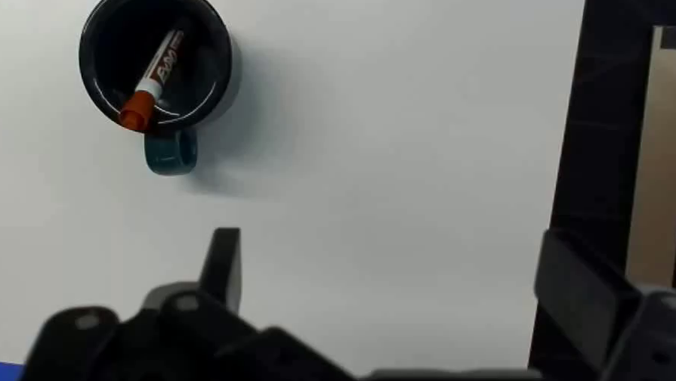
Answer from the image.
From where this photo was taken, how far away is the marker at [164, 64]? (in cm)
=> 37.7 cm.
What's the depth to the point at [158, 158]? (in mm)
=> 376 mm.
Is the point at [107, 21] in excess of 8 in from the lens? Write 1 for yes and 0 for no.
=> 1
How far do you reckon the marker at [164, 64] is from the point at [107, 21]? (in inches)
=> 1.8 in.
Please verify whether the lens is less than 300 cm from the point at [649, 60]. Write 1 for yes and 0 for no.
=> 1
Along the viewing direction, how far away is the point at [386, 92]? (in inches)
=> 18.0 in.
